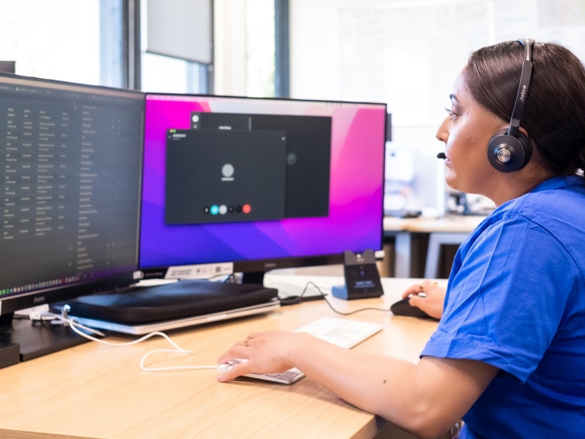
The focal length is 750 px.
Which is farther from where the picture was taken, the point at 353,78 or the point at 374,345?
the point at 353,78

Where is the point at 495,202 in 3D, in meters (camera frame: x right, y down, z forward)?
(0.32, -0.03, 1.20)

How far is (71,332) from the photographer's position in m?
1.38

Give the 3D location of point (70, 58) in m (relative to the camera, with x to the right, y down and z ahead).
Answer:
(-0.89, -0.64, 2.97)

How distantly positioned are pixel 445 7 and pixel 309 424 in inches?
186

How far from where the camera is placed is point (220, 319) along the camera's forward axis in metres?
1.52

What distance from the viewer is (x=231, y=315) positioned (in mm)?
1524

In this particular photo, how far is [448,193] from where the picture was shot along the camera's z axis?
4.45m

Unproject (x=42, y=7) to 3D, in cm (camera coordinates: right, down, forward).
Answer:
(-95, -80, 283)

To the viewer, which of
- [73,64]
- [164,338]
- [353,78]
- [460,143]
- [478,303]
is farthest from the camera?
[353,78]

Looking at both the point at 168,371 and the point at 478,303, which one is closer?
the point at 478,303

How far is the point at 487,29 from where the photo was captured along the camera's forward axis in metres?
5.16

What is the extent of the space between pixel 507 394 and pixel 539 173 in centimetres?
35

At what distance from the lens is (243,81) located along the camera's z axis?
14.4ft

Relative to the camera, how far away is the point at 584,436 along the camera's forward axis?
95cm

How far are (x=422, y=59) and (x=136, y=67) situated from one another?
260 cm

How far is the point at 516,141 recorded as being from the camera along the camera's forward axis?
1058 millimetres

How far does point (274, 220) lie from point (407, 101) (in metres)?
3.81

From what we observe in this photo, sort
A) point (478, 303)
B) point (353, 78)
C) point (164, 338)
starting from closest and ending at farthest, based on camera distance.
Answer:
1. point (478, 303)
2. point (164, 338)
3. point (353, 78)

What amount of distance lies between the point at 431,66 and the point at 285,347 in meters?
4.48

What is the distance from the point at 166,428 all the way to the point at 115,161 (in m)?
0.68

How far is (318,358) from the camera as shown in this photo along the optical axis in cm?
107
